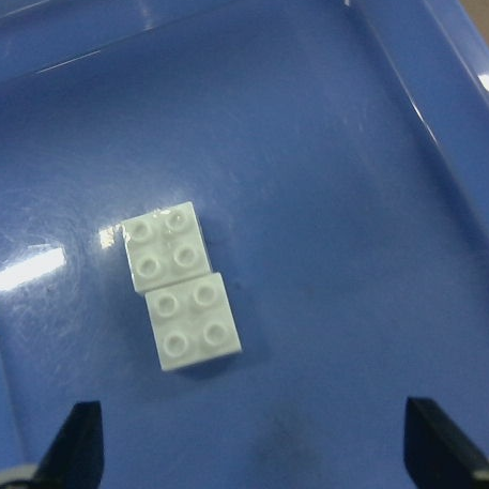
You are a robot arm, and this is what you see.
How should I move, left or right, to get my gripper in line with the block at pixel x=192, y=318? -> Left
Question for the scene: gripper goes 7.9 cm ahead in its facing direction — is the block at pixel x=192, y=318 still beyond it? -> No
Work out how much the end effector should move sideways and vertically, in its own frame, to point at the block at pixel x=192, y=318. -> Left 2.1 cm / up 2.1 cm
